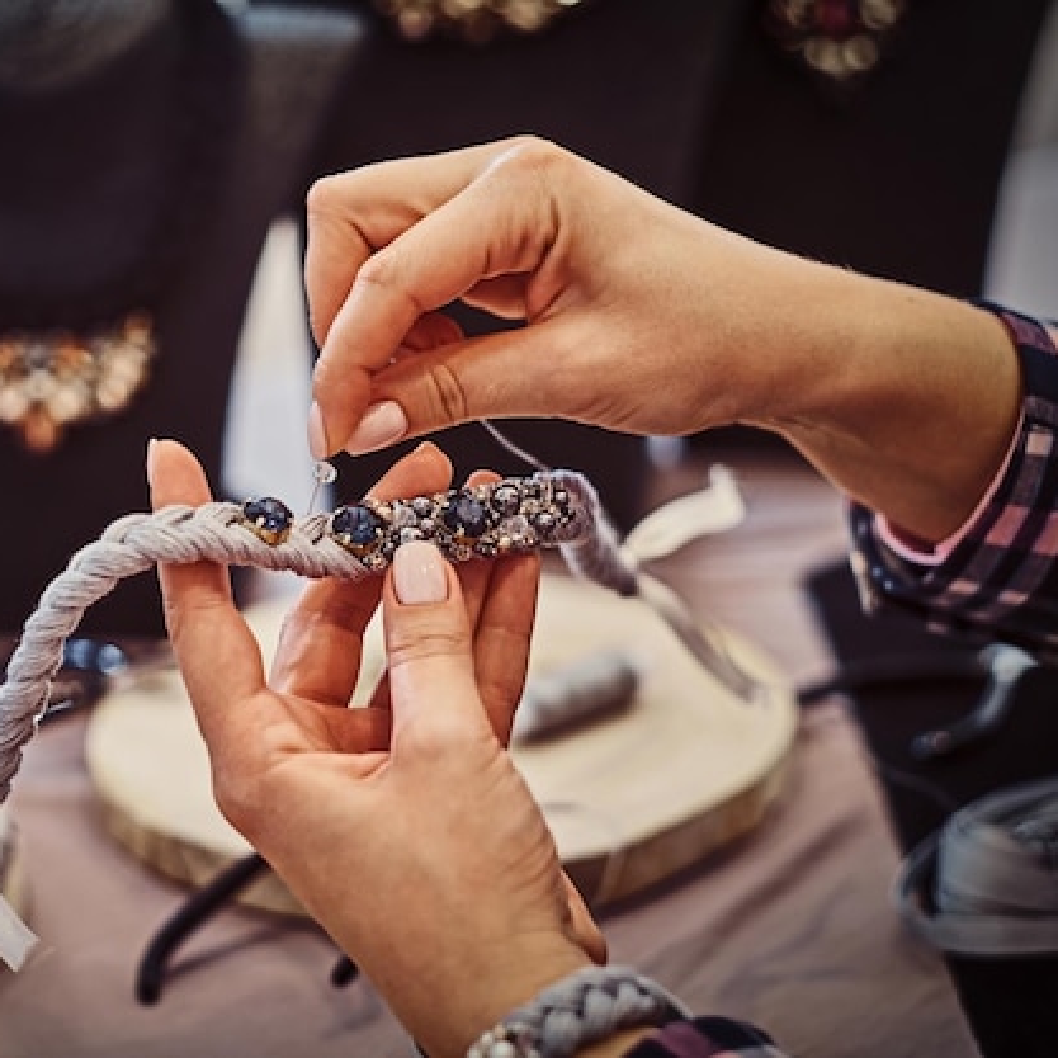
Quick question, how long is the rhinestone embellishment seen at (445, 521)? 90 millimeters
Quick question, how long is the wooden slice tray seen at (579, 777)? 240 millimeters
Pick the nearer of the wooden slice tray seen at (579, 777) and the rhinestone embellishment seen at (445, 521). the rhinestone embellishment
